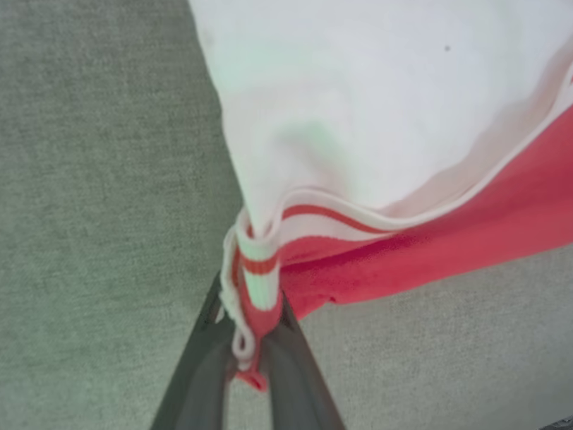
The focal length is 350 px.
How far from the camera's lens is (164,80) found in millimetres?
99

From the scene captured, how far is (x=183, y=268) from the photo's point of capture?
0.382ft

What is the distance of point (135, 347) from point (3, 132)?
0.081m

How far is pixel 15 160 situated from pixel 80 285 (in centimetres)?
4.3

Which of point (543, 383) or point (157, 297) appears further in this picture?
point (543, 383)

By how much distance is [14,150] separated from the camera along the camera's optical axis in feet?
0.301

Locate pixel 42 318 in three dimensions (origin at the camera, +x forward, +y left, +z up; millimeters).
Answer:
(107, 80, -34)

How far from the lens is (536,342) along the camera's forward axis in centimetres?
19.5

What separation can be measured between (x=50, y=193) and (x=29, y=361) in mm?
61

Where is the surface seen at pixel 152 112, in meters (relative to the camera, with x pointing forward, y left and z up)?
(0.100, 0.040, 0.030)

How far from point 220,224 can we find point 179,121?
3.5 centimetres

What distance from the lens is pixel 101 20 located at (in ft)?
0.295

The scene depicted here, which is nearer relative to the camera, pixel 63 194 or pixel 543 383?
pixel 63 194

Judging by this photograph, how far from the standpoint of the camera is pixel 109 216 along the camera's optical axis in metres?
0.104

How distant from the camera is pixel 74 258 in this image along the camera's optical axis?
0.344 feet

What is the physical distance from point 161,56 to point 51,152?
1.66 inches

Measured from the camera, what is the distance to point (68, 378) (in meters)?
0.116

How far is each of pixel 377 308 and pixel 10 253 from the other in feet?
0.462

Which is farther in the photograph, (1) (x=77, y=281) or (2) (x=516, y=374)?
(2) (x=516, y=374)

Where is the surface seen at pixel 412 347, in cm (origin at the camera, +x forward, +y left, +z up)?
(17.1, -6.0, -6.3)

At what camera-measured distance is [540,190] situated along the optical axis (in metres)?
0.153
